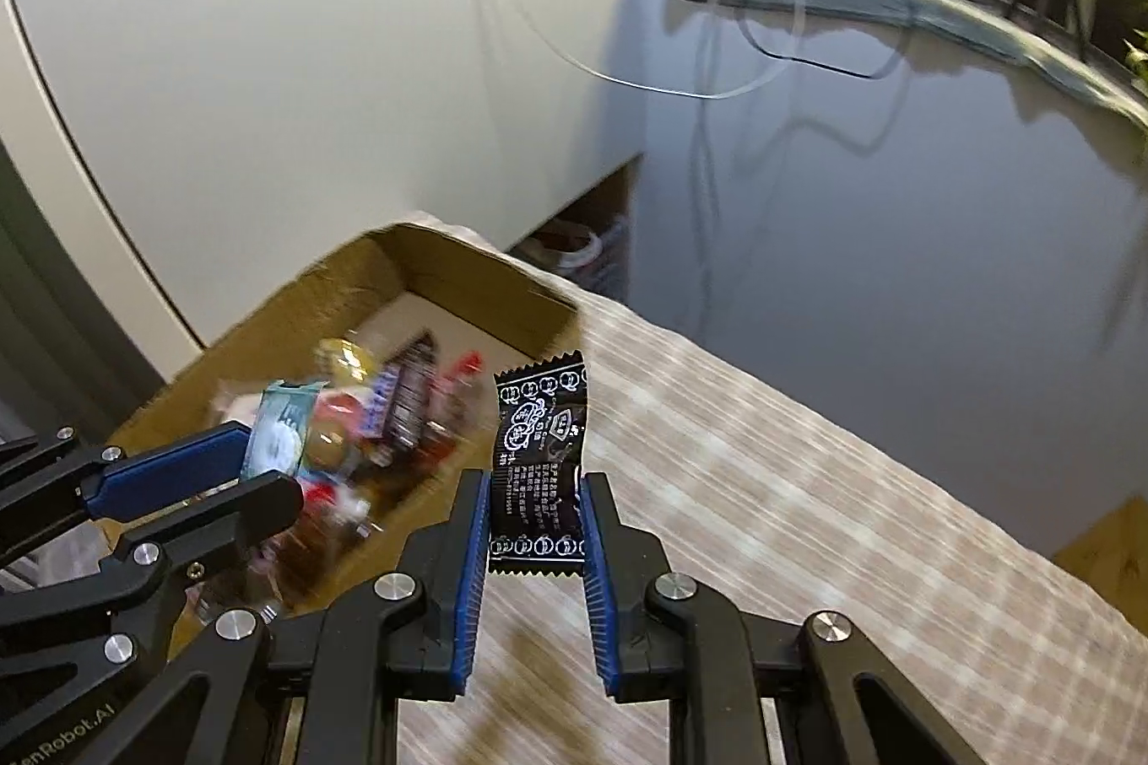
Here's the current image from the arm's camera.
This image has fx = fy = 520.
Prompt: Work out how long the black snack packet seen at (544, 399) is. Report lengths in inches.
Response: 2.0 in

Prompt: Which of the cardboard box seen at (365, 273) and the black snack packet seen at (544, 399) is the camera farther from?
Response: The cardboard box

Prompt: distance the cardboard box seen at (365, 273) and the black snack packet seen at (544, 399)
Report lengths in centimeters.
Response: 25.0 cm

